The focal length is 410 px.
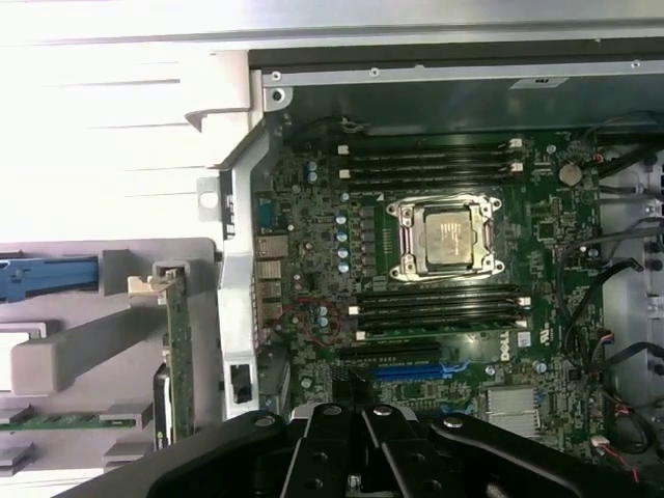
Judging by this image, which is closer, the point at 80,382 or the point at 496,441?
the point at 496,441

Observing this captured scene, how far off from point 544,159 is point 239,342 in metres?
0.310

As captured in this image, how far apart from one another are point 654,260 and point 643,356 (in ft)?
0.297

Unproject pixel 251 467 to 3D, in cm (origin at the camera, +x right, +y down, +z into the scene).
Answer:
(-1.8, 5.0, 9.4)

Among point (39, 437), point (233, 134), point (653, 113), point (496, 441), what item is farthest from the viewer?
point (39, 437)

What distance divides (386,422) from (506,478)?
0.029m

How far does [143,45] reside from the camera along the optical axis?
368mm

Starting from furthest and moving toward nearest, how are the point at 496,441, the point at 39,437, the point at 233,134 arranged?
the point at 39,437
the point at 233,134
the point at 496,441

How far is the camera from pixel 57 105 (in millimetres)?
368

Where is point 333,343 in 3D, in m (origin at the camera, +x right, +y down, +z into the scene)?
(0.002, 0.079, 0.359)

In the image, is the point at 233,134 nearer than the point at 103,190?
Yes

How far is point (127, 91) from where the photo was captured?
36.9 cm

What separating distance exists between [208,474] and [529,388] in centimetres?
35.0

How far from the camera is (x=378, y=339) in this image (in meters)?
0.357

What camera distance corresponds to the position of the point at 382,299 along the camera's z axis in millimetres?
357

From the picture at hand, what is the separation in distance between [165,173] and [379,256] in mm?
208

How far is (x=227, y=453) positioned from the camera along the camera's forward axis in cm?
8.8

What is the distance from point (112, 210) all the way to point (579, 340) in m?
0.436

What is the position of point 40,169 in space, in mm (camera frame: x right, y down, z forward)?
(-265, -77, 369)

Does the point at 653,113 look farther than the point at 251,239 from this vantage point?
Yes

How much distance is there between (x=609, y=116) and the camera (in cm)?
32.6

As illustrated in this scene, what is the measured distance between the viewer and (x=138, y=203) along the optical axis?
0.372m

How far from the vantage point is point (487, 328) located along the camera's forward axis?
0.348 metres
